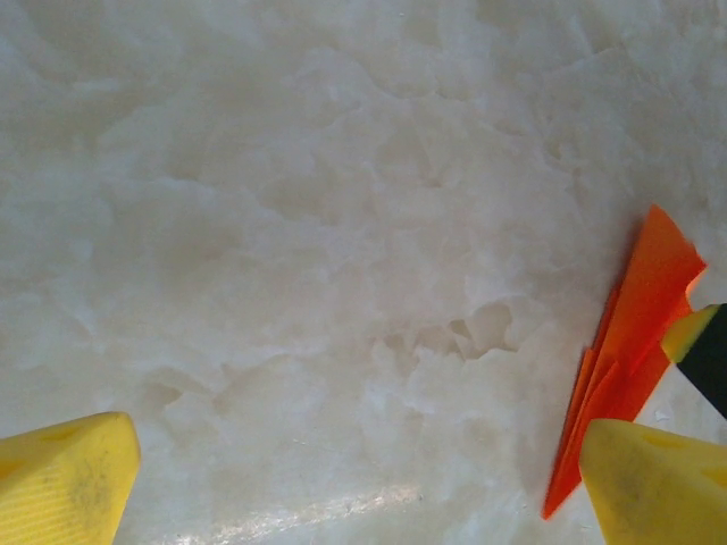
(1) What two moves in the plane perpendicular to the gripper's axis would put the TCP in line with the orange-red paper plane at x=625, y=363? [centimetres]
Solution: Move the gripper 16.1 cm to the right and 9.3 cm down.
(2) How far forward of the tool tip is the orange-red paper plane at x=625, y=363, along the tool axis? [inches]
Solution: Still 5.9 in.
